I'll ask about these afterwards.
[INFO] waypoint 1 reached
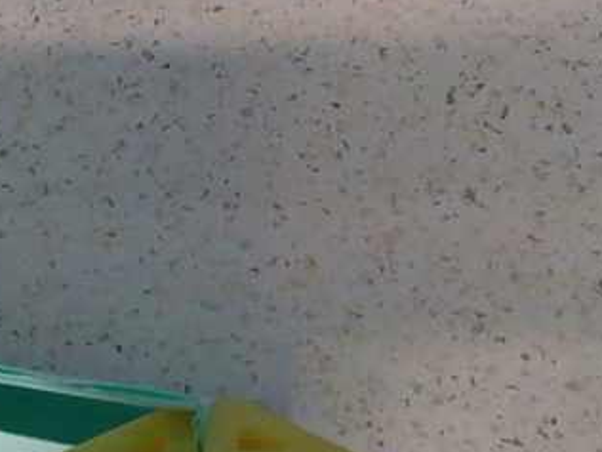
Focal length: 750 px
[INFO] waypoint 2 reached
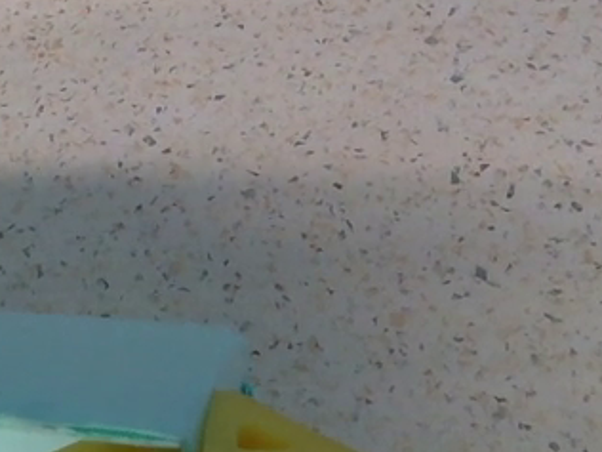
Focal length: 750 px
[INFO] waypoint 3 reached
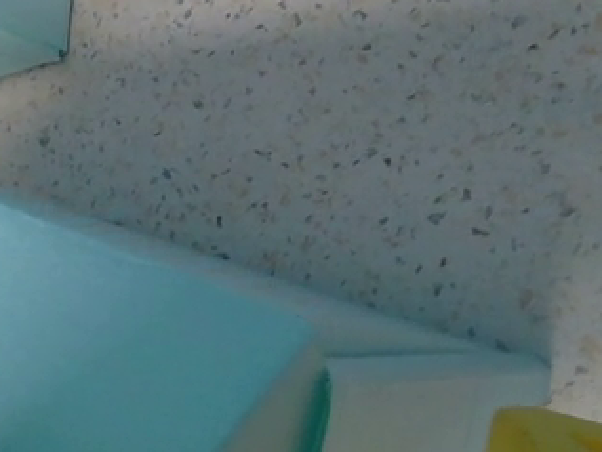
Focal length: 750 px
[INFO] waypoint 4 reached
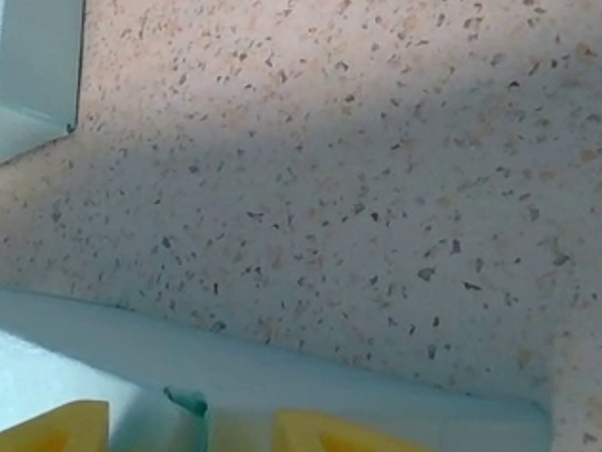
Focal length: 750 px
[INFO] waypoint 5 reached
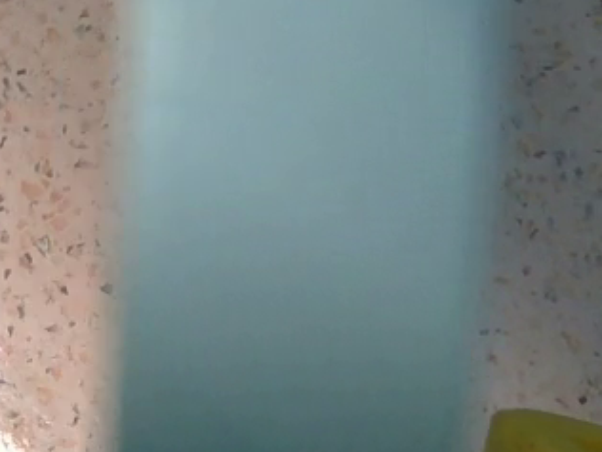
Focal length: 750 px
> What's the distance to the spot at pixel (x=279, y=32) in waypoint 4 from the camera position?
Roughly 23.4 cm from the viewpoint.
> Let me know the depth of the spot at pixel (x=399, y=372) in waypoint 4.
About 19.0 cm.
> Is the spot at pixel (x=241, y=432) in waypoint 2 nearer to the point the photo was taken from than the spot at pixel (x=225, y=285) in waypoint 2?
yes
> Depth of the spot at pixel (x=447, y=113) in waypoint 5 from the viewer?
8.3 cm from the camera.
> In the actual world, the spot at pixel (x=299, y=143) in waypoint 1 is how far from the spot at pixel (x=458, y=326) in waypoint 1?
My estimate is 7.1 cm.
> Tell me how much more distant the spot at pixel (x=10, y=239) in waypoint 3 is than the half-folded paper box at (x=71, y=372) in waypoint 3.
Just about 2.4 cm.
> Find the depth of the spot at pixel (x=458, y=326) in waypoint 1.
Around 22.1 cm.
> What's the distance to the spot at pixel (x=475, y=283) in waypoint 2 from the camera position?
Somewhere near 22.0 cm.
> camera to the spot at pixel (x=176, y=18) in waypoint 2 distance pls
It's about 27.0 cm away.
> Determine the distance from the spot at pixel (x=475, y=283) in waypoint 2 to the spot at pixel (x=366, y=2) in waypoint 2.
10.9 cm
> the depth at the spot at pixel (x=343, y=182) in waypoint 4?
Around 20.9 cm.
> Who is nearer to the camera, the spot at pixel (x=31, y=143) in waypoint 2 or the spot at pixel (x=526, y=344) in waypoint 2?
Should be the spot at pixel (x=526, y=344) in waypoint 2.
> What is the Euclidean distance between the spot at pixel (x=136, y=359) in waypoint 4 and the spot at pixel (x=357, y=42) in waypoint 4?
approx 12.4 cm
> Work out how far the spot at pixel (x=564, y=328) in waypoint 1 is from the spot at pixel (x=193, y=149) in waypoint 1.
It's about 11.9 cm.
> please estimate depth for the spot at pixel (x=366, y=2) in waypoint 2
Maybe 26.6 cm.
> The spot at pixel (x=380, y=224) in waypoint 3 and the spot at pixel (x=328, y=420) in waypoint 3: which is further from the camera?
The spot at pixel (x=380, y=224) in waypoint 3 is the farther one.
